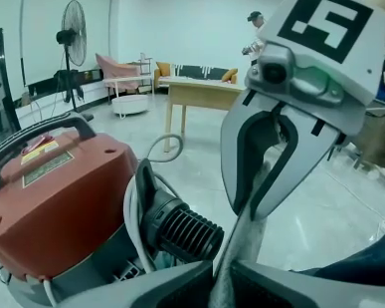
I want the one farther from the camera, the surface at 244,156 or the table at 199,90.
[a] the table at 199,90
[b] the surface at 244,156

[a]

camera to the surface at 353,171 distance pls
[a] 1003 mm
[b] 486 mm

[a]

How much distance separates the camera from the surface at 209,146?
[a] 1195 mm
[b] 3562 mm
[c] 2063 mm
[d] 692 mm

[a]

